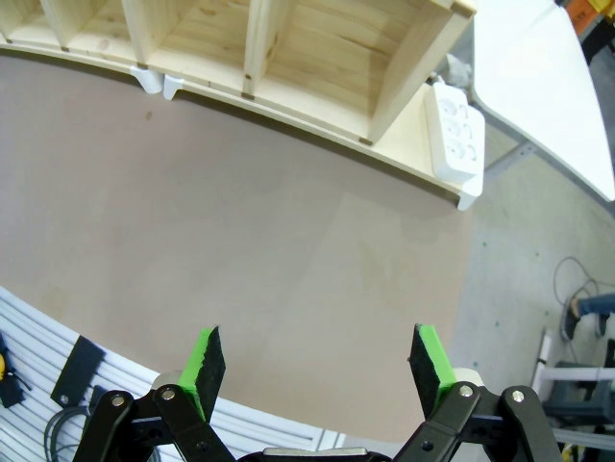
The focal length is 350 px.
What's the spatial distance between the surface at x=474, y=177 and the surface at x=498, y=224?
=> around 139.5 cm
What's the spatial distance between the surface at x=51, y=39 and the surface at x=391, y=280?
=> around 75.4 cm
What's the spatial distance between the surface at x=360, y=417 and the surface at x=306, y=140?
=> around 44.3 cm
